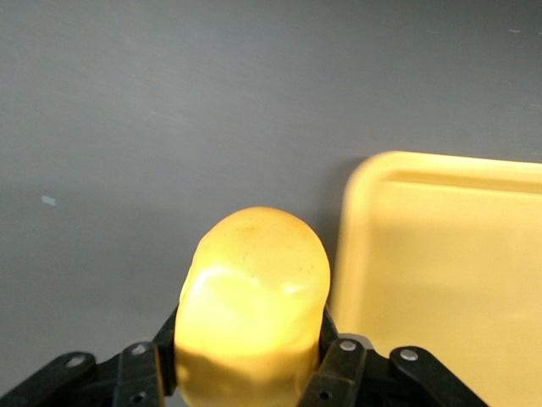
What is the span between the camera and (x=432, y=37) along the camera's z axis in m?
0.252

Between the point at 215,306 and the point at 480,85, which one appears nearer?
the point at 215,306

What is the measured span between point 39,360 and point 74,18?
0.300m

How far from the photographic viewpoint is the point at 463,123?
260 mm

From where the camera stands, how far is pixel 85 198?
0.278 metres

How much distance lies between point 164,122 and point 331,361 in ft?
0.747

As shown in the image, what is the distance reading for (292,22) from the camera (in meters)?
0.253

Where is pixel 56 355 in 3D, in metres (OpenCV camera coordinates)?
(-0.200, 0.137, 0.300)

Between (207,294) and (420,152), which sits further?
(420,152)

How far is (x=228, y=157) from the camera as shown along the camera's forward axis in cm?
26.9

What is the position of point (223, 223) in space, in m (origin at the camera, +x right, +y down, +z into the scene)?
(-0.020, 0.006, 0.131)

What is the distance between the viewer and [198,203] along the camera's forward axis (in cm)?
27.6

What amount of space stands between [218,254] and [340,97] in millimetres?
190

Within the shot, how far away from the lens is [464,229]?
268 mm

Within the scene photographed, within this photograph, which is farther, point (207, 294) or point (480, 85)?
point (480, 85)

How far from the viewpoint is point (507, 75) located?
10.01 inches

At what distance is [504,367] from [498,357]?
11mm

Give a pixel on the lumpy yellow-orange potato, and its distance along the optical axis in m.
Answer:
(252, 309), 0.115 m
